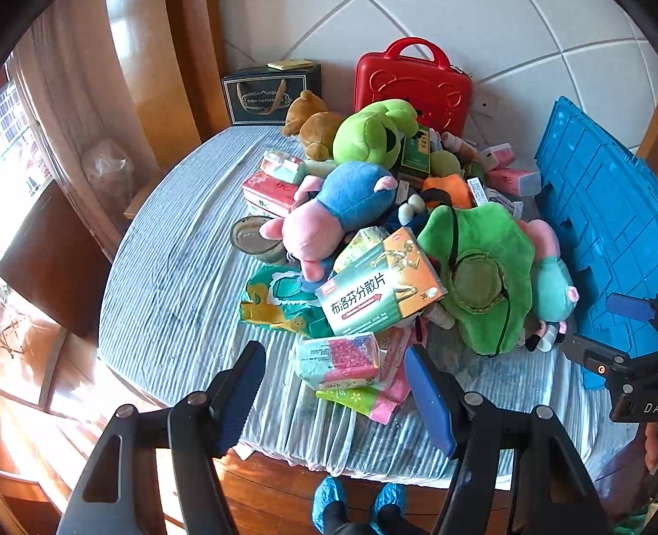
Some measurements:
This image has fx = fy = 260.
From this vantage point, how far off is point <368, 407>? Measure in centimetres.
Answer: 28.0
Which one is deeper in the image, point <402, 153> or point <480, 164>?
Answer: point <480, 164>
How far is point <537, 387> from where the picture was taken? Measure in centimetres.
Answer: 28.3
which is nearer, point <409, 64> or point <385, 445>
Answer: point <385, 445>
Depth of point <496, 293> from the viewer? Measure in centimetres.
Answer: 30.7
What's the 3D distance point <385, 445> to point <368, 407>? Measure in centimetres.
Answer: 6.3
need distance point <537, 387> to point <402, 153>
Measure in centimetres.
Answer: 46.6
